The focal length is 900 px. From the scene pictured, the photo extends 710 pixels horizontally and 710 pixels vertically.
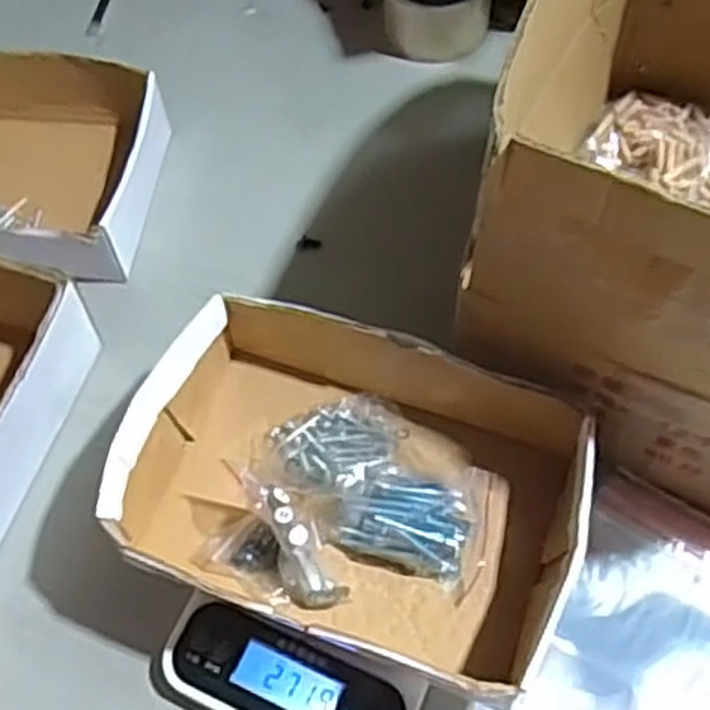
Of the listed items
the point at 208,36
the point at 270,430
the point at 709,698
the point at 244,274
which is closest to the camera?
the point at 709,698

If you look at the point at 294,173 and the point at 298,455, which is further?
the point at 294,173

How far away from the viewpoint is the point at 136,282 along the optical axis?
673 mm

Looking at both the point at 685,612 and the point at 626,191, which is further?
the point at 685,612

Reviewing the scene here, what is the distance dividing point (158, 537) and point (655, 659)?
0.965ft

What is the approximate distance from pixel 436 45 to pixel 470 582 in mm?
464

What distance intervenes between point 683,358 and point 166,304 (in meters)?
0.374

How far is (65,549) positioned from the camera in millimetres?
563

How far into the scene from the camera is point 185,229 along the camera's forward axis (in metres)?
0.702

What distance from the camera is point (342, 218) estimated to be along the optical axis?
67.9cm

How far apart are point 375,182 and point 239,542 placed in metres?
0.302

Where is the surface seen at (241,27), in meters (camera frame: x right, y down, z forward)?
(-0.102, -0.295, 0.801)

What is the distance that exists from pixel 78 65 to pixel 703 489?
55.3 cm

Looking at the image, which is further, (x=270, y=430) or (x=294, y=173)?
(x=294, y=173)

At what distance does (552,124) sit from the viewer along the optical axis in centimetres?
64.5

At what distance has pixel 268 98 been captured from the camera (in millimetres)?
764

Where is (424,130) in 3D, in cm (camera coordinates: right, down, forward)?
(5.4, -17.4, 69.4)

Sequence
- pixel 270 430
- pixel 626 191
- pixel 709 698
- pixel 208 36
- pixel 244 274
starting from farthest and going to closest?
pixel 208 36 > pixel 244 274 > pixel 270 430 > pixel 709 698 > pixel 626 191

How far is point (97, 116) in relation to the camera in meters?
0.735

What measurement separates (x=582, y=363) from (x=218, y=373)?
229mm

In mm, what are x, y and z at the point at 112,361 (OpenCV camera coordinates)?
(-174, 5, 638)

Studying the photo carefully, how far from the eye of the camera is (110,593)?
1.801 ft

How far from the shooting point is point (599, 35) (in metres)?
0.640
